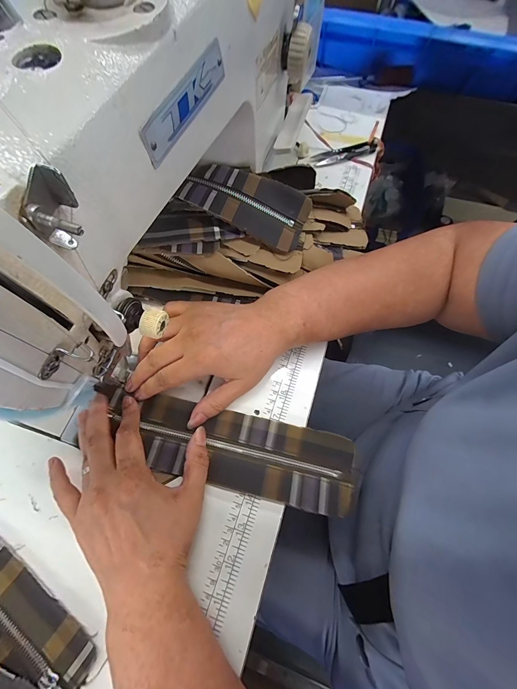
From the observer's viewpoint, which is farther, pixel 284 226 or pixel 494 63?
pixel 494 63

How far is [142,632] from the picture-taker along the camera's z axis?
19.1 centimetres

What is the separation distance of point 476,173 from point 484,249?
1.083 meters

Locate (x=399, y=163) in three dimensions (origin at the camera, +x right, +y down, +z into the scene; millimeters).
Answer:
(447, -574, 925)

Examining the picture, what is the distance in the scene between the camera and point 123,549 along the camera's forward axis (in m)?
0.216

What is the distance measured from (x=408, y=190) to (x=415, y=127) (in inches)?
15.10

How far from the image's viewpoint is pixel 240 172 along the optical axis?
0.320m

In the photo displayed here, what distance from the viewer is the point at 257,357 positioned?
0.274 meters

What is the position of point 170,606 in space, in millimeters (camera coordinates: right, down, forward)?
(-61, 181, 202)

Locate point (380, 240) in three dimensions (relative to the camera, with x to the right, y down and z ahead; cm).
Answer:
(34.2, -29.1, 81.8)

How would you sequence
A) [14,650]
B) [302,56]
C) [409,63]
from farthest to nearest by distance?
[409,63]
[302,56]
[14,650]

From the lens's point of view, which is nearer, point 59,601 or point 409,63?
point 59,601

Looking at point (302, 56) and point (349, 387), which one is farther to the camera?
point (349, 387)

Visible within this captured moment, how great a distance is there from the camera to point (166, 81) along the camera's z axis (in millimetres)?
168

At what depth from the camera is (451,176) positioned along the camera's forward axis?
103.2 centimetres

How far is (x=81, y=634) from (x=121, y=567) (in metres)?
0.079

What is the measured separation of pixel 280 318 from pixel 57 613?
30.3cm

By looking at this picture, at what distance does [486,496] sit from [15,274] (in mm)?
299

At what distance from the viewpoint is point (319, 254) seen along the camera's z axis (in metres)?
0.335

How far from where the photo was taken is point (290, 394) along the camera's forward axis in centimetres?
30.4

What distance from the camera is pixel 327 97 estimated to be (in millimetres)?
486

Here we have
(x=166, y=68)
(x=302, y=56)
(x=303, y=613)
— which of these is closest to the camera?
(x=166, y=68)

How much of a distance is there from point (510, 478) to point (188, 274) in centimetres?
32.7
